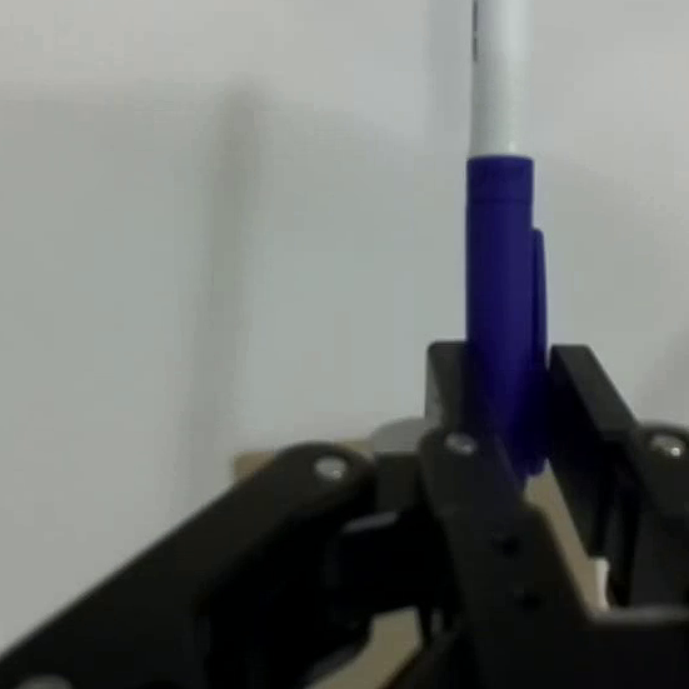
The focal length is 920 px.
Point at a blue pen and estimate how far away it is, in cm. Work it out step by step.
Location: (503, 236)
Edge pixels: (468, 164), (533, 164)
Size in the image = 533 - 468 = 65 px
Actual size: about 1.1 cm
Distance = focal length * actual size / size in the image = 920 * 1.1 / 65 = 15.6 cm
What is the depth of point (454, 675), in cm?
8.7
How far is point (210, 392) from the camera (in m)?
0.250
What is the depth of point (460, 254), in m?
0.258
